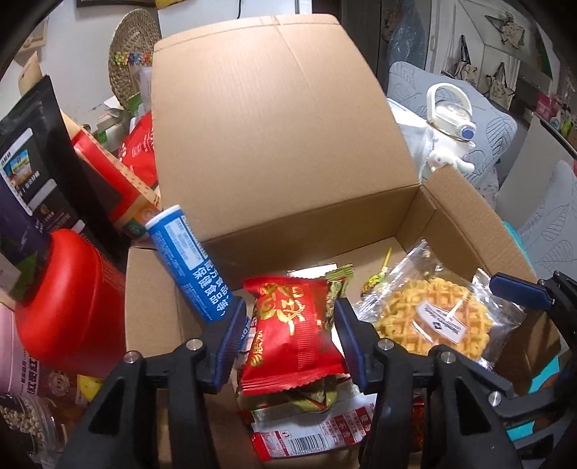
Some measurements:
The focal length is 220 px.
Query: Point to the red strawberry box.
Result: red strawberry box not found
Query: Check: the cardboard box near 274,144 nearer than 8 inches to camera? Answer yes or no.
Result: yes
Query: Can you tell how far the red snack packet near 290,336 is from the camera? Use inches. A rough figure will do. Don't use digits.
Result: three inches
Query: Find the blue tube and give the pixel.
Result: 191,267
Query: Where along the depth axis is the surface at 333,218, counting from the camera? Use inches. A rough figure will do. Don't use digits.
Result: seven inches
